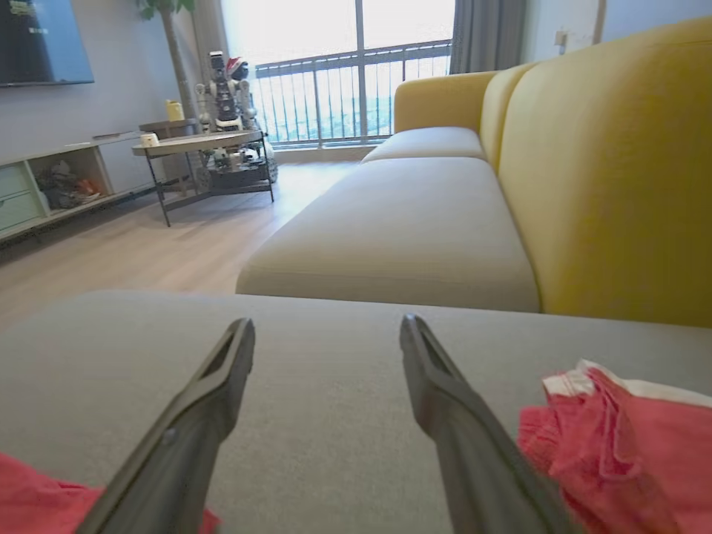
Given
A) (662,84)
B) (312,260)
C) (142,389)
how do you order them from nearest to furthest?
(142,389)
(662,84)
(312,260)

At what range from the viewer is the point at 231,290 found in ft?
4.406

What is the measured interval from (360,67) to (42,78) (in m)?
2.381

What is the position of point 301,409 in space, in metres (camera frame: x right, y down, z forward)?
(-0.046, 0.122, 0.310)

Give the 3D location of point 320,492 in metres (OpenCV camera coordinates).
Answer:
(-0.024, 0.153, 0.246)

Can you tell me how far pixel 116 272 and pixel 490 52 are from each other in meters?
2.996

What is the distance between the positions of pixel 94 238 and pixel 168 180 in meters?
0.877

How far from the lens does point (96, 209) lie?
252.5cm

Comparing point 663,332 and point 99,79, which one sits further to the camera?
point 99,79

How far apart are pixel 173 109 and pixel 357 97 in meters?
1.594

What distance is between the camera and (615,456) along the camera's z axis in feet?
0.687

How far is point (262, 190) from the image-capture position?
92.31 inches

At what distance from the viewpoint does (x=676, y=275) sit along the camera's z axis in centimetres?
48.4

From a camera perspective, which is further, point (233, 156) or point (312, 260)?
point (233, 156)

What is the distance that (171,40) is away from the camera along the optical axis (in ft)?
9.328

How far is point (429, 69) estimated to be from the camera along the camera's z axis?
3.120 metres

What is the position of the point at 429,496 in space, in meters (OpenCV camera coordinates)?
(0.048, 0.150, 0.243)

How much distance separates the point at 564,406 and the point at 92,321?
1.802 feet

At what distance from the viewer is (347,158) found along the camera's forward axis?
3.427 metres

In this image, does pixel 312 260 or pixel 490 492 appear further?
pixel 312 260

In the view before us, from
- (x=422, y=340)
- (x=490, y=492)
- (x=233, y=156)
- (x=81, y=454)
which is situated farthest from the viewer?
(x=233, y=156)

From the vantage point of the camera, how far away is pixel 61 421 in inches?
12.14

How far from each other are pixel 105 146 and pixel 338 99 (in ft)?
6.705
